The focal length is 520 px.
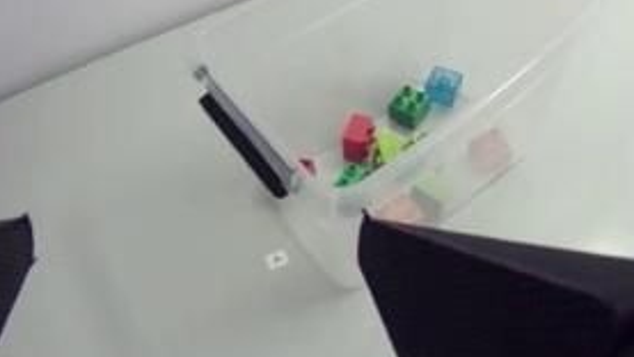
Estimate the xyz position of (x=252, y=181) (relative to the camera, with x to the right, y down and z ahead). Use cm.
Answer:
(-6.1, 0.3, 49.4)

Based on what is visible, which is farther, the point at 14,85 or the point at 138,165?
the point at 14,85

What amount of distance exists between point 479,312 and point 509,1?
16.43 inches

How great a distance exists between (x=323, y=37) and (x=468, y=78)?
20.4 cm

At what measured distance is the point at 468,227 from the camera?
0.444 meters

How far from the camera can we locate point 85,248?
18.15 inches

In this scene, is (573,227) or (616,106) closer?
(573,227)

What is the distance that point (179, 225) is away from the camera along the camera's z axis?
1.549 feet

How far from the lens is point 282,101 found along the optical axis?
1.420 feet

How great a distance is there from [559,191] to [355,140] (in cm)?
20.2

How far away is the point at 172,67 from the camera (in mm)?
608

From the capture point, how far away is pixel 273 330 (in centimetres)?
40.5

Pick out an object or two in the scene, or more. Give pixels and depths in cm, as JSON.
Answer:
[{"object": "container", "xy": [387, 92], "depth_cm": 51.6}]

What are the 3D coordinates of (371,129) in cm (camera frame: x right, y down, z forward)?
(5.2, -4.5, 48.3)

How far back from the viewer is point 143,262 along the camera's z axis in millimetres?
449

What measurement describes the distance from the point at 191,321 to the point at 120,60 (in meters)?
0.381

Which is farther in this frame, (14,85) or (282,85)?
(14,85)

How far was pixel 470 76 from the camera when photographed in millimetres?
547
